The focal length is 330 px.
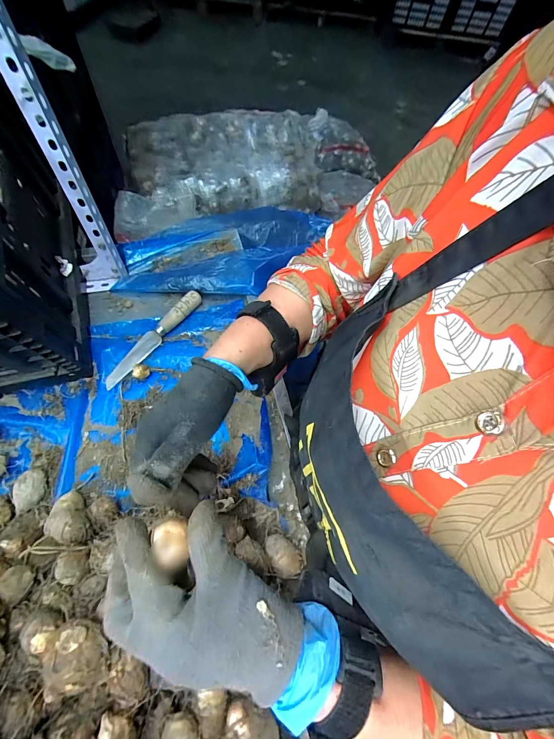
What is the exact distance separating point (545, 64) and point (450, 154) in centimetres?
4.9

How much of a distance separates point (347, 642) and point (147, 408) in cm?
37.6

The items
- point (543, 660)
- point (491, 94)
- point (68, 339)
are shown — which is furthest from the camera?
point (68, 339)

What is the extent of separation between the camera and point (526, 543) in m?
0.142

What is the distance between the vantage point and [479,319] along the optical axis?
16.4 centimetres

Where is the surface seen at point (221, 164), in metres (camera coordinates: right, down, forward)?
(-0.176, -0.646, 1.026)

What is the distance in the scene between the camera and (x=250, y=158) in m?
1.037

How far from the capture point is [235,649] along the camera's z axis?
0.195 m

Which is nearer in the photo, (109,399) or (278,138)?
(109,399)

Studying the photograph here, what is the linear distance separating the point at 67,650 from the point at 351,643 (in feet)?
0.775

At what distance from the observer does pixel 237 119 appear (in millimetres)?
1091

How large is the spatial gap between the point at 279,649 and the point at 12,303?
38.3cm

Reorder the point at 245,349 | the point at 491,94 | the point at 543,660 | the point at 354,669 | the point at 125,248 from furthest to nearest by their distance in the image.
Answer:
the point at 125,248 > the point at 245,349 > the point at 354,669 > the point at 491,94 > the point at 543,660

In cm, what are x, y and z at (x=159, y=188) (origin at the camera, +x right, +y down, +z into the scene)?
(-36.4, -55.9, 100.8)

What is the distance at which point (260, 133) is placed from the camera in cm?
106.2

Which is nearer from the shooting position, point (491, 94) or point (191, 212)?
point (491, 94)

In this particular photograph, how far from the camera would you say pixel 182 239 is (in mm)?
625

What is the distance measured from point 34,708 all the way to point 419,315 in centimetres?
43.3

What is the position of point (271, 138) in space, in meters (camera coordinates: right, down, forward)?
(-0.017, -0.735, 1.035)

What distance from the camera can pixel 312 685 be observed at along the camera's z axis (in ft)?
0.659

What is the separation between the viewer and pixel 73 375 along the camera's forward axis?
0.479 metres

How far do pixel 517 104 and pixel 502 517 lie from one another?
0.194m

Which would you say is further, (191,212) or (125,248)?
(191,212)
